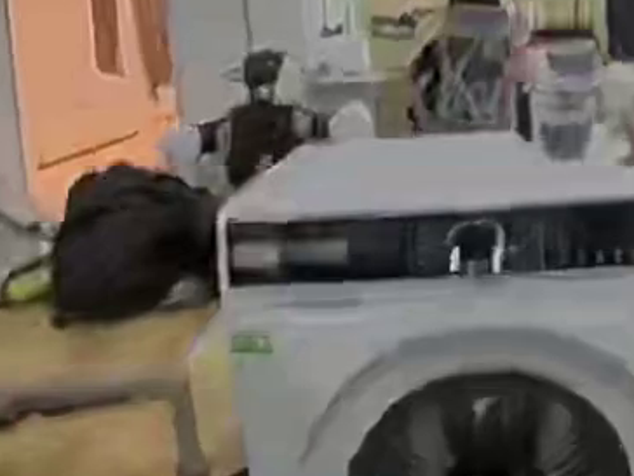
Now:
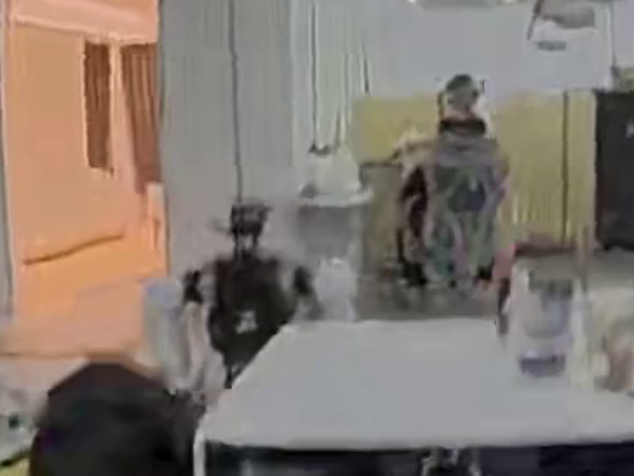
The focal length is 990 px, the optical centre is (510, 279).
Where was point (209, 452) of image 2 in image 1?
[232, 231]
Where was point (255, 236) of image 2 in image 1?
[270, 85]
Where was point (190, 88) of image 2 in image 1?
out of view
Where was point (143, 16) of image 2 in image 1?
out of view
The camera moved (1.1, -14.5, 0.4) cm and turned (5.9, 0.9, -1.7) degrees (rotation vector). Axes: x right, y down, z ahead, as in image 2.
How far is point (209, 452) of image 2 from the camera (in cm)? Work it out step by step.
In image 1: (232, 231)
Lens distortion: too large to triangulate
Depth by eye ≈ 108.9 cm
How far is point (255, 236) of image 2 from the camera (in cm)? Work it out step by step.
In image 1: (270, 85)
Lens distortion: too large to triangulate
Depth by eye ≈ 238.2 cm
